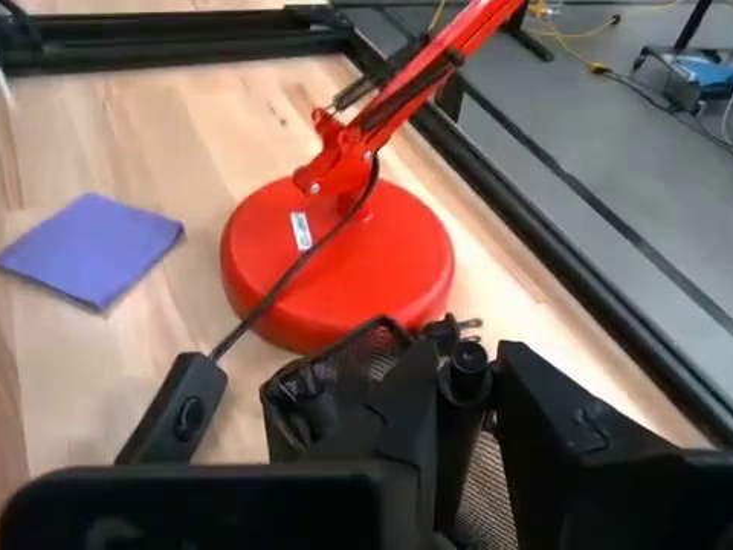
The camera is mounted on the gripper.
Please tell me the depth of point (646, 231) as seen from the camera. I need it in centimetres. 181.8 centimetres.
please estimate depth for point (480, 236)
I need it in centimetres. 37.1 centimetres.
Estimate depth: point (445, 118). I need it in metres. 0.449 metres.
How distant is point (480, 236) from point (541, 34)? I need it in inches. 127.2 inches.
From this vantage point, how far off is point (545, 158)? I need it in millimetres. 2079 millimetres.
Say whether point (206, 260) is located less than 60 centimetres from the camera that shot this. Yes.
